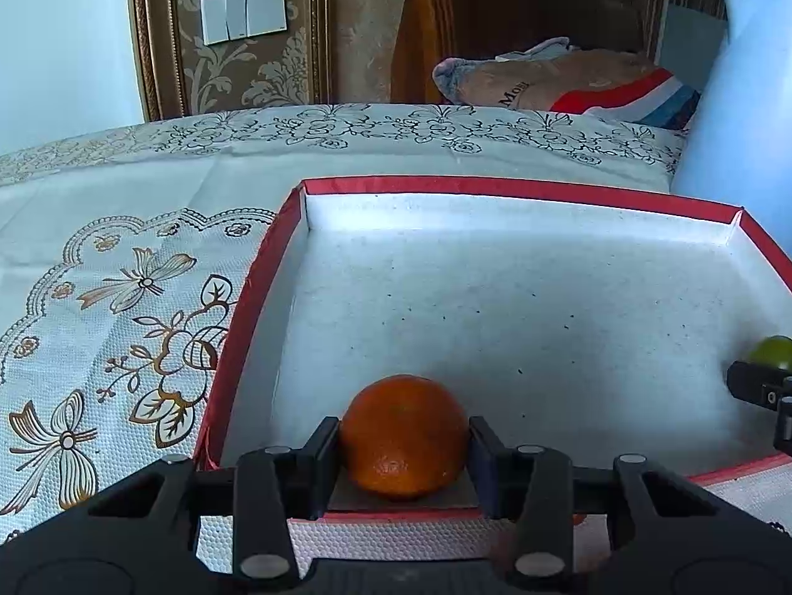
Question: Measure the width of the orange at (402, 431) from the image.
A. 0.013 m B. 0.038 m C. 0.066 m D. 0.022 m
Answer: B

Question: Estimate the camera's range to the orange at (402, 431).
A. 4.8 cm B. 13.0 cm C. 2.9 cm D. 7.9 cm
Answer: B

